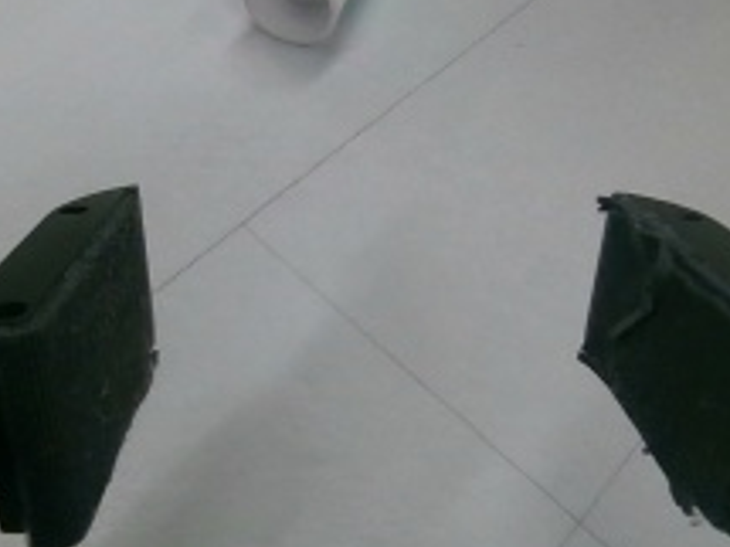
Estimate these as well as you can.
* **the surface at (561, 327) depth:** 16.2 centimeters.
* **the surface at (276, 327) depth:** 15.3 centimeters.
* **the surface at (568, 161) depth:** 18.6 centimeters.
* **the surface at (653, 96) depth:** 20.2 centimeters.
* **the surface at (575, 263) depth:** 17.1 centimeters.
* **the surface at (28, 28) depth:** 18.6 centimeters.
